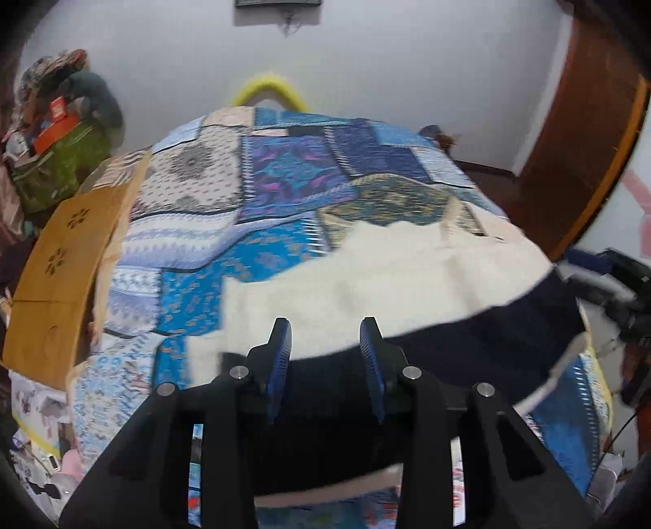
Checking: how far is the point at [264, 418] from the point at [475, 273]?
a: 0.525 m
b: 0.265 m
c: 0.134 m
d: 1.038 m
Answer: b
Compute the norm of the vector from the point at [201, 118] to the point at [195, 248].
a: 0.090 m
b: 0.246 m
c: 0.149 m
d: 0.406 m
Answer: d
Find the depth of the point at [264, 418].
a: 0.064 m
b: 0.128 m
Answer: a
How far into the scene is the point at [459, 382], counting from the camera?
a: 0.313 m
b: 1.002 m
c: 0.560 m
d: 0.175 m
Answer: d
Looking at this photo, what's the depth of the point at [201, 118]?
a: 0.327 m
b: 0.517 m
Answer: b
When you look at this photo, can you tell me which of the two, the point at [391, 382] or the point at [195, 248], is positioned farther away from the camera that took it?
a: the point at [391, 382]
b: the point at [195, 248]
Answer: b
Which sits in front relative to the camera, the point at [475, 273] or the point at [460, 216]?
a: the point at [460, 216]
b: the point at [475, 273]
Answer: b
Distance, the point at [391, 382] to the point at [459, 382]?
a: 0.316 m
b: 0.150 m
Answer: b
